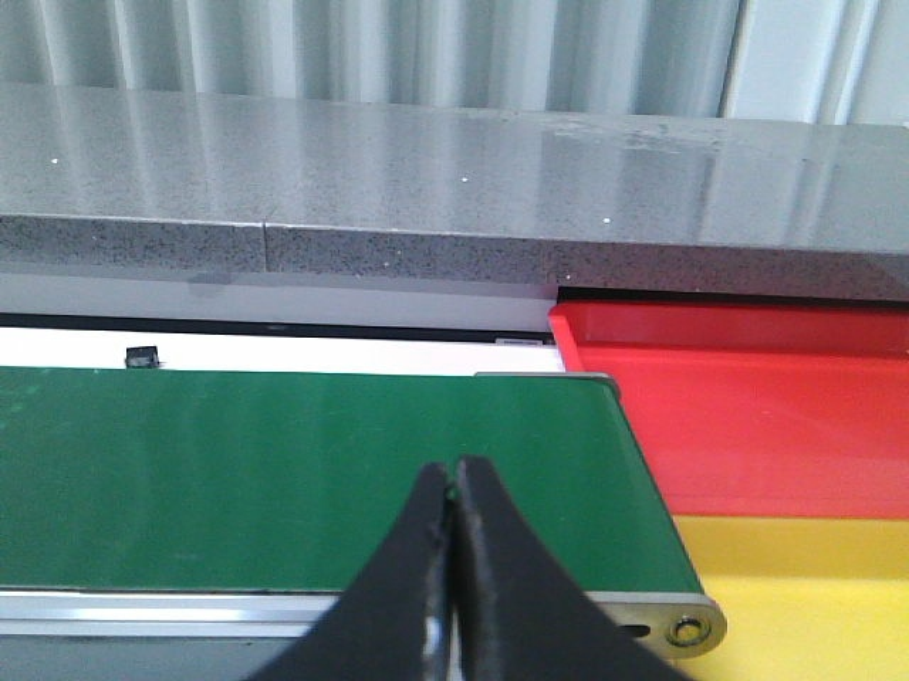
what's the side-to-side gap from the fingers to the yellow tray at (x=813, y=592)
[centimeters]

16.9 cm right

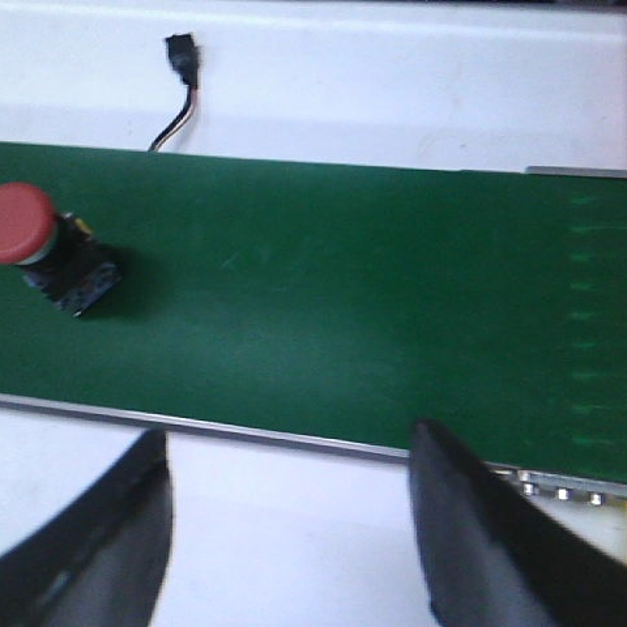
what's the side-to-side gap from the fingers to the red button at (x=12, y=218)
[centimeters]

12.3 cm left

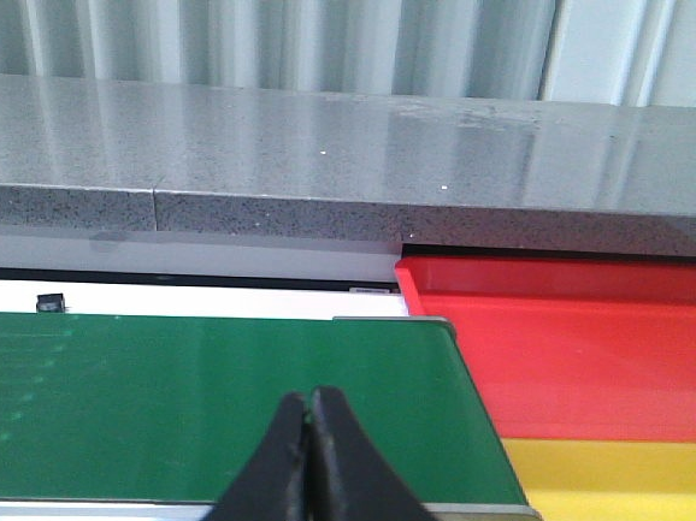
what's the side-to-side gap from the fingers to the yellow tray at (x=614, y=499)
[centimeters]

17.0 cm right

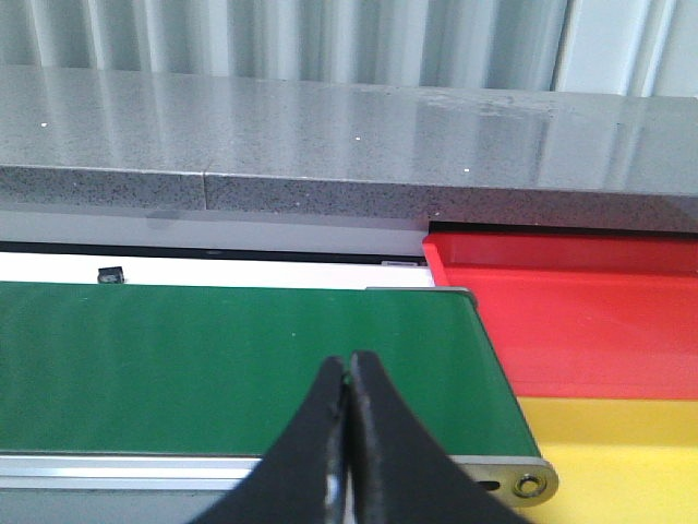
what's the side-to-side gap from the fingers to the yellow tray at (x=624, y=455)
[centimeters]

17.0 cm right

